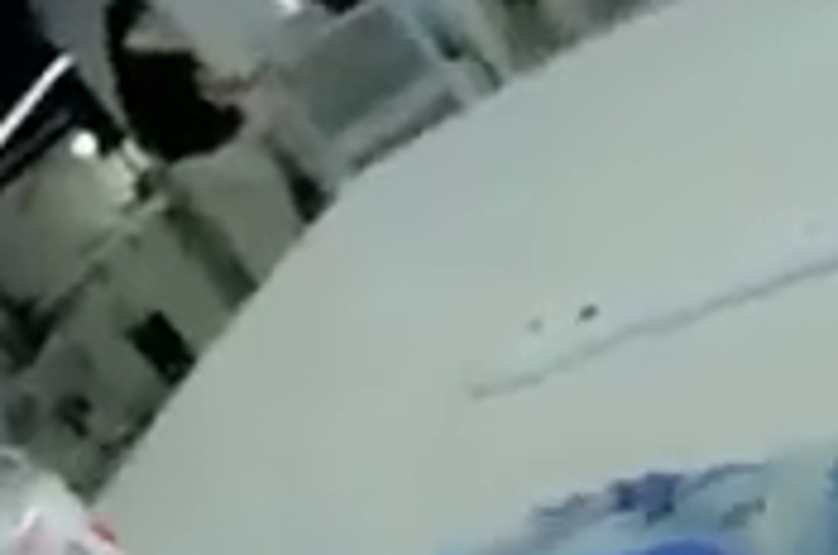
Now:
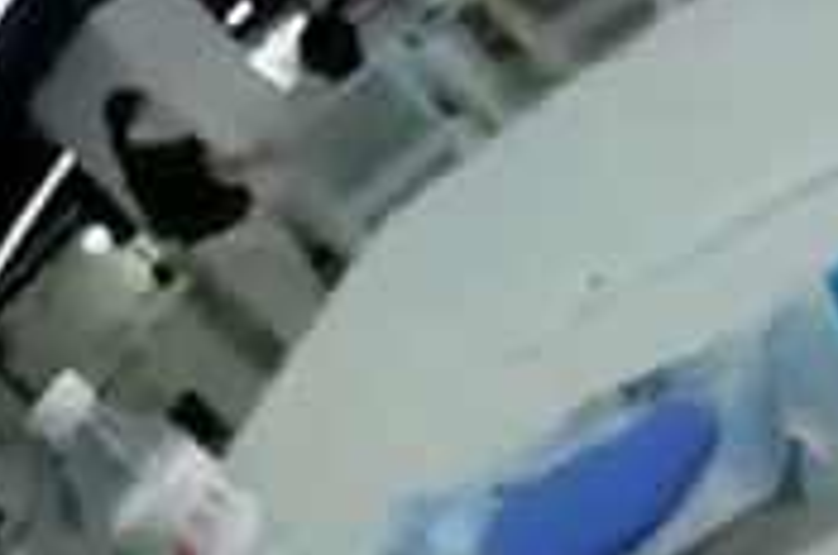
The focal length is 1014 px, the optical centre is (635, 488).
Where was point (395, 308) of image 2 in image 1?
[344, 298]
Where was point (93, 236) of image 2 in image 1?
[80, 142]
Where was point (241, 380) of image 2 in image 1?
[208, 310]
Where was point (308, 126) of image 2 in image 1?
[305, 54]
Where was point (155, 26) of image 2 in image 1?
out of view
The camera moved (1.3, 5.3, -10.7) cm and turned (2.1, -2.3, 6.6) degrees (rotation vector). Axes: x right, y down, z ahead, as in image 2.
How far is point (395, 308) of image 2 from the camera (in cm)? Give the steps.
Match in image 1: (344, 298)
Lens distortion: too large to triangulate
Estimated depth ≈ 84.8 cm
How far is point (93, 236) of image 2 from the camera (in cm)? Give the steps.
Match in image 1: (80, 142)
Lens distortion: too large to triangulate
Estimated depth ≈ 462.2 cm
